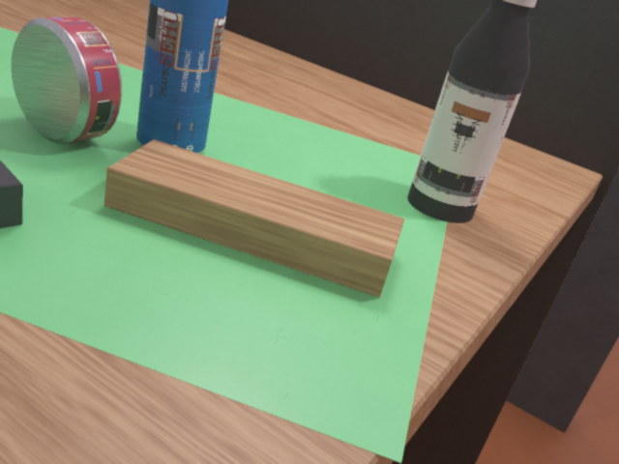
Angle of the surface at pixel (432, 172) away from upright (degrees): 0°
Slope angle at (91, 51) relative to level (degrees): 44°
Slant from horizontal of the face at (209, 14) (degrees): 90°
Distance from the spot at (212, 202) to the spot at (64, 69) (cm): 15 cm
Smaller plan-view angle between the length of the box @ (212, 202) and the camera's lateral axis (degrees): 15°
